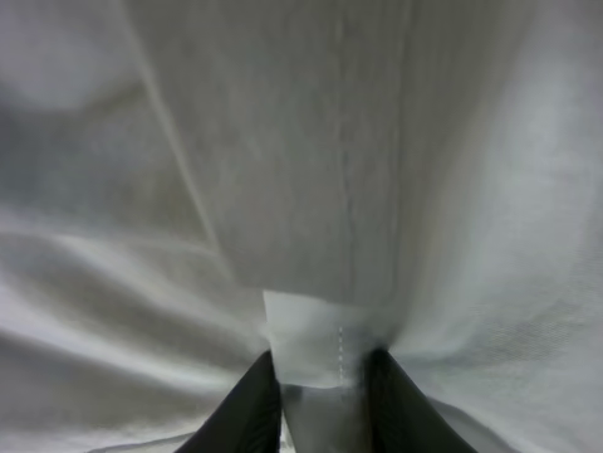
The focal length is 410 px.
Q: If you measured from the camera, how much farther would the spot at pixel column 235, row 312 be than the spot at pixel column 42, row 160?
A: It's 2.3 cm deeper.
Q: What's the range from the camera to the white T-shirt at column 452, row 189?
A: Estimated at 9.0 cm.
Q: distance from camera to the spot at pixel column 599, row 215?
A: It's roughly 9.5 cm from the lens.
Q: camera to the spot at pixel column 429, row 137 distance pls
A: The camera is 8.3 cm from the spot at pixel column 429, row 137.
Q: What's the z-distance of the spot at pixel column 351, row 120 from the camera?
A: Depth: 7.9 cm.
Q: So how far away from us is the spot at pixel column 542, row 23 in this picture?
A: Roughly 7.2 cm from the viewpoint.
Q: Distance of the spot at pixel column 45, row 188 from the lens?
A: That's 8.2 cm.
